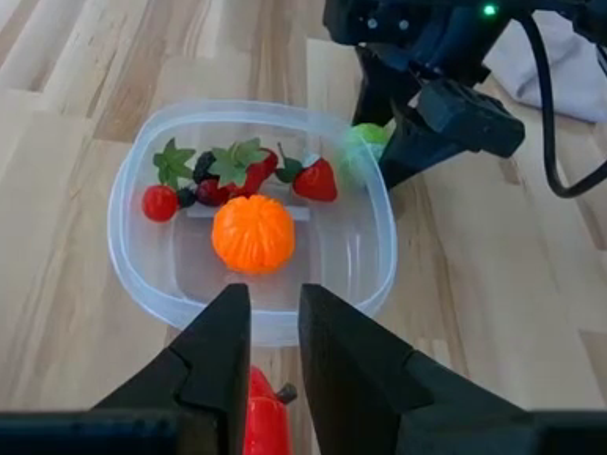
1. what depth is the small red tomato at (x=161, y=203) at
Reply in plain English.
The camera is separated from the small red tomato at (x=161, y=203) by 0.342 metres.
2. In 3D, how far are the fingertips from the red pepper-like fruit at (x=264, y=425)? Reply in plain English.
From the end effector fingertips to the red pepper-like fruit at (x=264, y=425) it is 0.155 metres.
3. Tell me which way, left or right, the TCP should go for the strawberry at (x=316, y=180). Reply in plain English.
In this image, the strawberry at (x=316, y=180) sits on the gripper's right.
